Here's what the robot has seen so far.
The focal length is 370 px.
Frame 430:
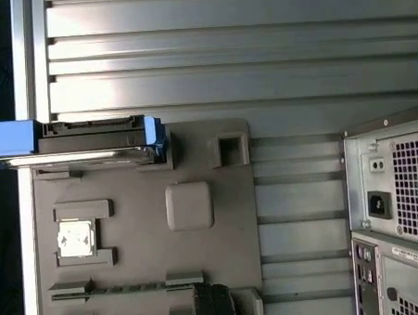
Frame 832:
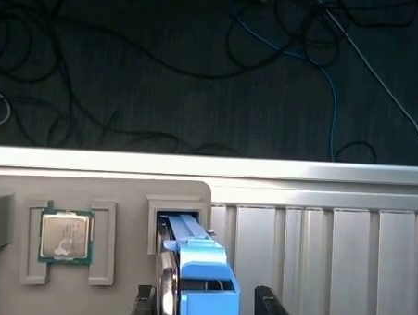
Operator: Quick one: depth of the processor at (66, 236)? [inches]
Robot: approximately 9.9 inches
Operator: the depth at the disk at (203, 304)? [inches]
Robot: approximately 4.9 inches
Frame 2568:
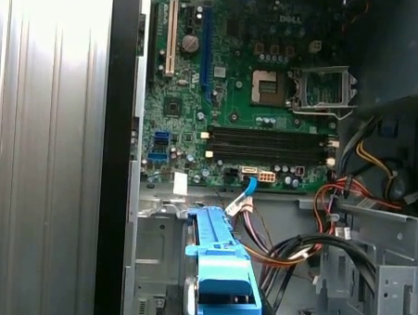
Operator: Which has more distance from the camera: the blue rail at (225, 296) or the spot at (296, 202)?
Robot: the spot at (296, 202)
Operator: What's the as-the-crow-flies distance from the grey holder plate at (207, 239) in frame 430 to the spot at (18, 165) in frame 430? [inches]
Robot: approximately 7.9 inches
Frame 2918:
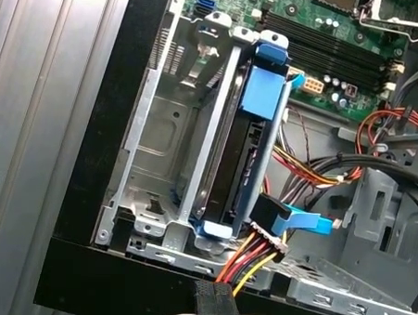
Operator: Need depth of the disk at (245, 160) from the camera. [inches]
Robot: approximately 8.5 inches
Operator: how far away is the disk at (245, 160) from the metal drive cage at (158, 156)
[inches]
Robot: approximately 6.2 inches
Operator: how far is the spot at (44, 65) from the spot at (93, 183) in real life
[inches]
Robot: approximately 8.5 inches
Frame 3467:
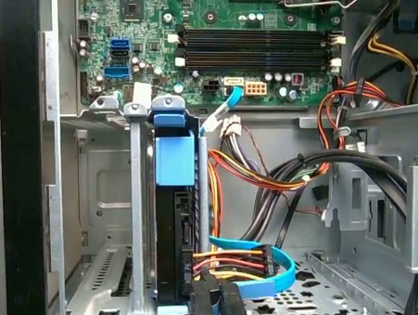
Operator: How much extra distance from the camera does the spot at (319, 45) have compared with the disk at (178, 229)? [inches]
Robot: approximately 5.7 inches
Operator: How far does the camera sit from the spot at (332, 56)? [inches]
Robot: approximately 13.2 inches
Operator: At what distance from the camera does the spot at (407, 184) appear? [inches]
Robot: approximately 8.5 inches
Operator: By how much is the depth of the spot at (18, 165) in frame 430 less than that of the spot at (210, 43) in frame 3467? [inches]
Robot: 4.4 inches
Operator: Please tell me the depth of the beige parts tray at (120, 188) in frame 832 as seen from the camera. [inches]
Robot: approximately 10.7 inches
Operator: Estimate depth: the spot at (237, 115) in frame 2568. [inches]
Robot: approximately 17.0 inches
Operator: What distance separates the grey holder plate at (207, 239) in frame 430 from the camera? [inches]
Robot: approximately 14.4 inches
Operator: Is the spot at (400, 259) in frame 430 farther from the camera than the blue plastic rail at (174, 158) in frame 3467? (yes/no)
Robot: yes
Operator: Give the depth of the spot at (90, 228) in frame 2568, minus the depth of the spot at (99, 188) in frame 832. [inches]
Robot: 6.0 inches
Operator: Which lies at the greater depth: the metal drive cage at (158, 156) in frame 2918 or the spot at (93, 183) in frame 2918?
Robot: the metal drive cage at (158, 156) in frame 2918
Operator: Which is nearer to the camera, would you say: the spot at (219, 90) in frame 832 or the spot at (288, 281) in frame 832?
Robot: the spot at (288, 281) in frame 832
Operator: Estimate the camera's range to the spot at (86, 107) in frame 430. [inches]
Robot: approximately 14.6 inches
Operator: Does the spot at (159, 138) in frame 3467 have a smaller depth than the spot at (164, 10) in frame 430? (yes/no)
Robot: yes
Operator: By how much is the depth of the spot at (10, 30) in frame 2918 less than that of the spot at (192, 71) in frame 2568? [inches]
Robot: 3.5 inches
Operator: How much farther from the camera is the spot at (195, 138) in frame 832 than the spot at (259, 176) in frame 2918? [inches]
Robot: 35.9 inches
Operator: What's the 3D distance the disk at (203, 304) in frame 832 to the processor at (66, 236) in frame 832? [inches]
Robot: approximately 6.3 inches
